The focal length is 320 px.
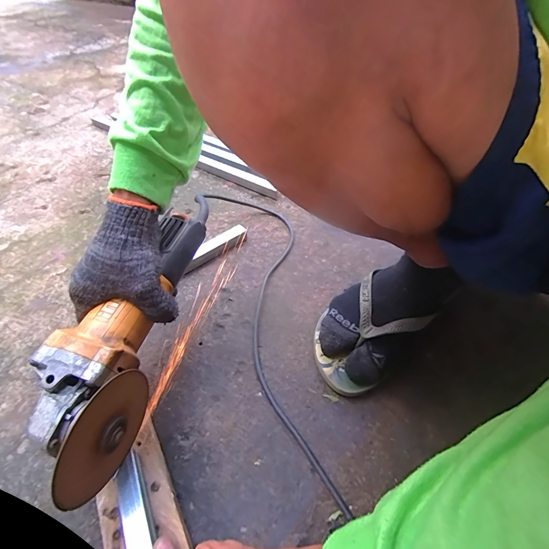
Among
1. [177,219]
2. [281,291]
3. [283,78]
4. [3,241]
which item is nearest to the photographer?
[283,78]

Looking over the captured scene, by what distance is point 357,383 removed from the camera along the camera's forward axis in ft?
1.163

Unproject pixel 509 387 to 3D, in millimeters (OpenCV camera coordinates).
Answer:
(264, 127, 362)

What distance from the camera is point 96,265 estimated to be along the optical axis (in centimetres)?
29.5

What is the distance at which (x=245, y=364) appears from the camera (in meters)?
0.393

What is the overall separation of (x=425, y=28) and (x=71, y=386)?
1.027 feet

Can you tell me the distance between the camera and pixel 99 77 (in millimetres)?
1124

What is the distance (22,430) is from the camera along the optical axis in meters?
0.347

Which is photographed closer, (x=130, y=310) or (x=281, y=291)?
(x=130, y=310)

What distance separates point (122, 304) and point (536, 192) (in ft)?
1.057

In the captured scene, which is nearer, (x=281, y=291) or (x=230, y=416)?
(x=230, y=416)

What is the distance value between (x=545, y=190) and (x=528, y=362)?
0.979 feet

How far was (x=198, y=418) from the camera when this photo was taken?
0.351m

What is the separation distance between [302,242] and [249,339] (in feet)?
0.648

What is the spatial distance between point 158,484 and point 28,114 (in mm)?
1070

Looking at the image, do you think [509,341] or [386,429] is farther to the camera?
[509,341]

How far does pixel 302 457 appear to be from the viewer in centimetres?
32.4

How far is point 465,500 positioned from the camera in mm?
162

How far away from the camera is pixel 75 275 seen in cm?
29.9

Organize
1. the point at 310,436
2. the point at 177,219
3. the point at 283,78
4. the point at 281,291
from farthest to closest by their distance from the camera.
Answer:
the point at 281,291 → the point at 177,219 → the point at 310,436 → the point at 283,78

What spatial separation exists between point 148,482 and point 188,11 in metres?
0.349

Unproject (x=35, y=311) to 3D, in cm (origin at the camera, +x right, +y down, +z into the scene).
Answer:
(-33.7, 5.2, 45.3)

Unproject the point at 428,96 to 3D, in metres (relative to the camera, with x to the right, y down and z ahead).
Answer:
(0.061, -0.071, 0.128)
